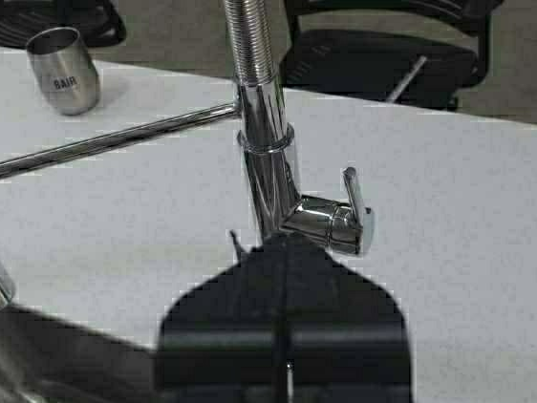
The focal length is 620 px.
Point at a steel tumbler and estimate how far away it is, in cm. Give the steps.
Pixel: (65, 71)
Edge pixels: (37, 83), (91, 59)
Apparent size = sqrt((91 - 37)^2 + (83 - 59)^2) = 59 px
Actual size: about 8.2 cm
Distance from the camera = focal length * actual size / apparent size = 620 * 8.2 / 59 = 86.2 cm
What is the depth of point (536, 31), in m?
2.836
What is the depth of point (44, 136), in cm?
90.3
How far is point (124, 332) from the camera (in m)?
0.632
